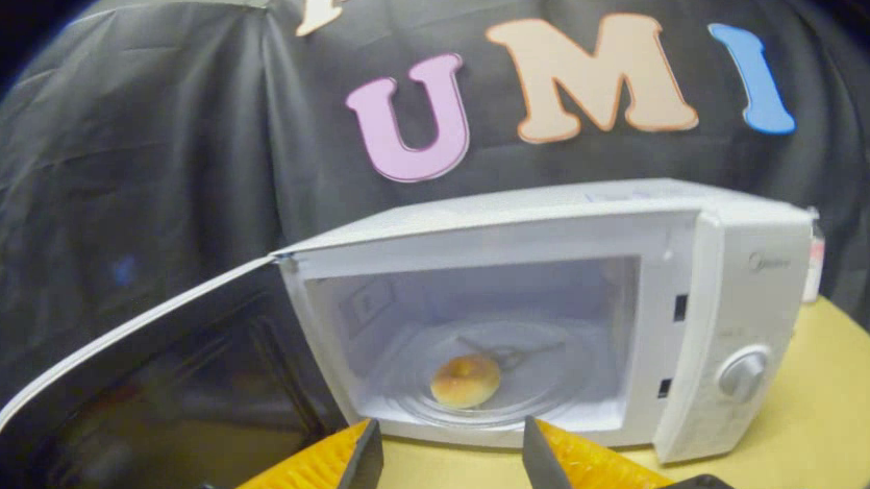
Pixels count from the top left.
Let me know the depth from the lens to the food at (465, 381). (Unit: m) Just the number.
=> 0.336
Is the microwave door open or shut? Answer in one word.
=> Open
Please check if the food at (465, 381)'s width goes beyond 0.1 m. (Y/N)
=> N
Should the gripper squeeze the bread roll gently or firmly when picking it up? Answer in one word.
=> Gently
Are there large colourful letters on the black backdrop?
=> Yes, there are large colourful letters on the black backdrop.
